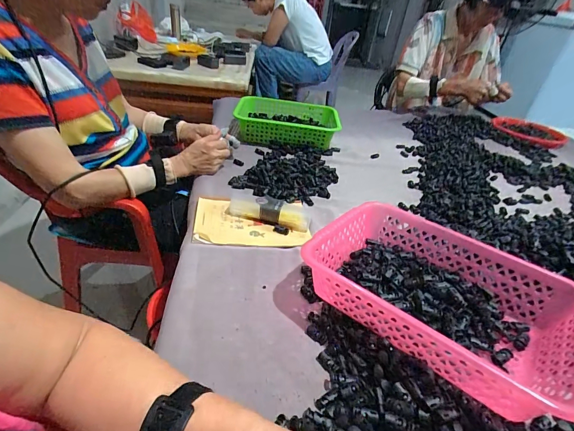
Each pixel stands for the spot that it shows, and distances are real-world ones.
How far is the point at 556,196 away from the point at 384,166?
0.460 meters

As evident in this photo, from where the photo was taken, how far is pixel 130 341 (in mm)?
324

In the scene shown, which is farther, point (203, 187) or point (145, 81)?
point (145, 81)

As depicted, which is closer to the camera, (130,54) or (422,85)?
(422,85)

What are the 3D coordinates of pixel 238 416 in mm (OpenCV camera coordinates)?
(-41, 166, 270)

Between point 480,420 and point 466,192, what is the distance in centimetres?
58.6

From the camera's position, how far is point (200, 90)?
5.544ft

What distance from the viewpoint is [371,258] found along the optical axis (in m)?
0.520

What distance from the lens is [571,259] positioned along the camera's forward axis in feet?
1.624

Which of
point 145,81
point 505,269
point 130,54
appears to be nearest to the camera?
point 505,269

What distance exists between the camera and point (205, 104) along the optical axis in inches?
66.68

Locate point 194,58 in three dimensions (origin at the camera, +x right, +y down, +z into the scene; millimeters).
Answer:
(-556, -934, 1934)

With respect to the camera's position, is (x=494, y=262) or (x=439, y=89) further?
(x=439, y=89)

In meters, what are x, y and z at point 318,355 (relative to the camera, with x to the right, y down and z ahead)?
(0.038, 0.172, 0.403)

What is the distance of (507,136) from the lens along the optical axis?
1.243m

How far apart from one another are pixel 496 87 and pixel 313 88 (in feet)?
5.672

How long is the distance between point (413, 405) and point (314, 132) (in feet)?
2.321

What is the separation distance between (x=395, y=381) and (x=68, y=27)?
2.732 feet

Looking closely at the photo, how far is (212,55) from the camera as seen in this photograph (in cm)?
196.1

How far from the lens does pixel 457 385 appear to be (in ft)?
1.174

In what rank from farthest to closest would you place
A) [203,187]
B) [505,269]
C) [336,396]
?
[203,187]
[505,269]
[336,396]

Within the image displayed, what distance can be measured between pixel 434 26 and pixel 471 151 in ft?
1.799

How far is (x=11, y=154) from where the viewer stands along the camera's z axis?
55.6 centimetres
